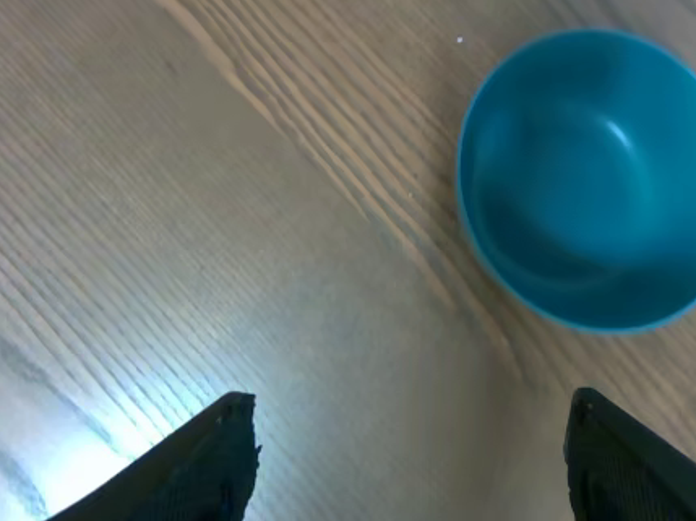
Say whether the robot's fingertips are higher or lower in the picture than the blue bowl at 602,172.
Lower.
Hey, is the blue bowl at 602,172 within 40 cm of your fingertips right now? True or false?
True.
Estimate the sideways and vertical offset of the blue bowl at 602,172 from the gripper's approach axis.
Right 13.6 cm; down 4.7 cm.
